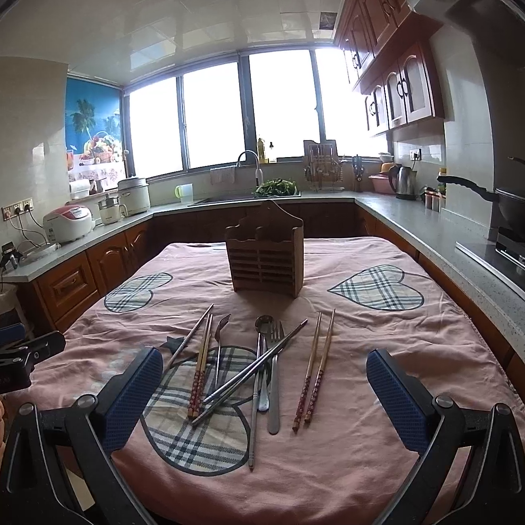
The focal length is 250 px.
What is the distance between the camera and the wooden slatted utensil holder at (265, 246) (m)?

~0.474 meters.

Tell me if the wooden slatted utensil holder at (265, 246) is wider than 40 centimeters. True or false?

False.

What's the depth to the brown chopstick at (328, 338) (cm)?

~35.6 centimeters.

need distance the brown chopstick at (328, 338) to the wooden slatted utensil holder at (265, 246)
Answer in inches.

~8.3 inches.

